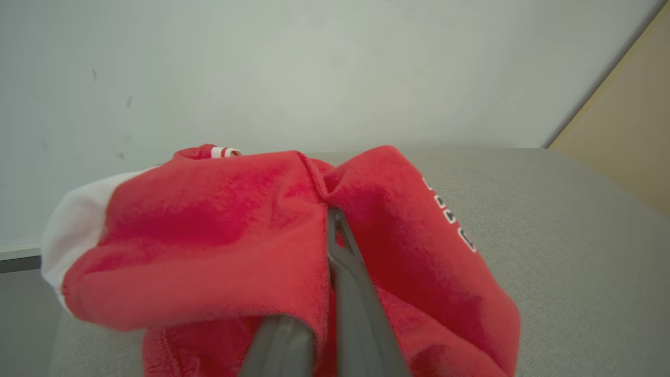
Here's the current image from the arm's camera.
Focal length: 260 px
### what's the real distance the spot at <86, 62> to the seat @ <550, 220>
A rough figure will do. Tell me briefly.
62 cm

### the spot at <598, 240> further than 10 cm from cam
Return a boolean.
True

### Taking depth into account, what's the distance between the spot at <609, 353> and the spot at <501, 123>? A rough figure will do. Tell me briefly.
Approximately 58 cm.

### I need to know which is nearer the camera, the spot at <609, 353> or the seat @ <550, 220>. Tell me briefly.
The spot at <609, 353>, by the look of it.

### Pick the nearer of the spot at <281, 69> and the spot at <501, 123>. Tell me briefly.
The spot at <281, 69> is closer.

